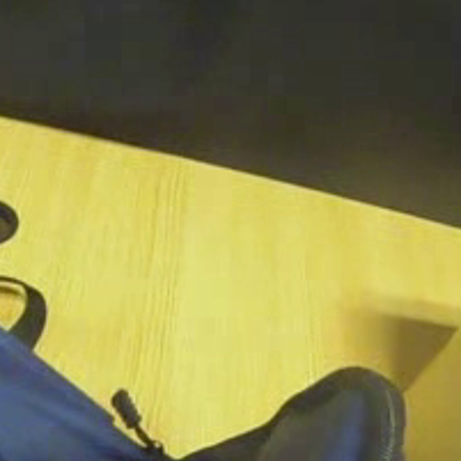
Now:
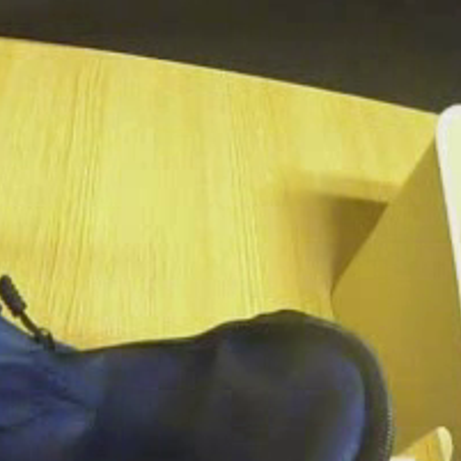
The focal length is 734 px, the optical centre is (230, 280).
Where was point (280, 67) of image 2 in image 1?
[353, 185]
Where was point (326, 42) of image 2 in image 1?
[399, 164]
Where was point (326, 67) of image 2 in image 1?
[396, 187]
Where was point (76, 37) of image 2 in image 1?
[164, 143]
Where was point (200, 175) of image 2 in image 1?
[275, 287]
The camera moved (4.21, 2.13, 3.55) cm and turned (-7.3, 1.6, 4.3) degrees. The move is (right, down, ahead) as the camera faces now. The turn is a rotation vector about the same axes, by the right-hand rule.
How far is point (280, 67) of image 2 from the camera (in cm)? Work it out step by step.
Match in image 1: (353, 185)
Lens distortion: too large to triangulate
Estimated depth ≈ 65.2 cm
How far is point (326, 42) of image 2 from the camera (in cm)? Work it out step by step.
Match in image 1: (399, 164)
Lens distortion: too large to triangulate
Estimated depth ≈ 61.7 cm
